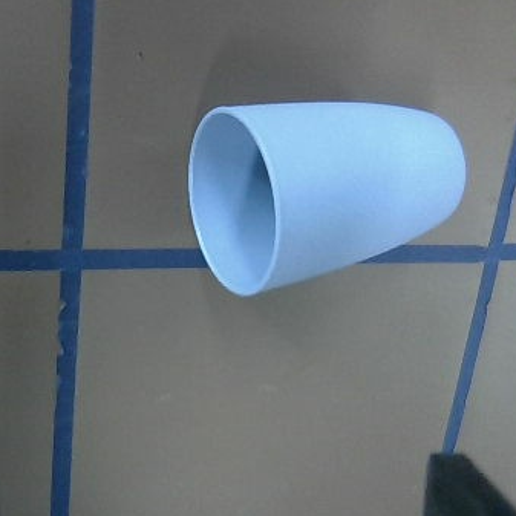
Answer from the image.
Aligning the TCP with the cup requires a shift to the right.
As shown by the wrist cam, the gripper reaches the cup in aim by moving up.
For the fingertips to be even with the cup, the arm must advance 0.127 metres.
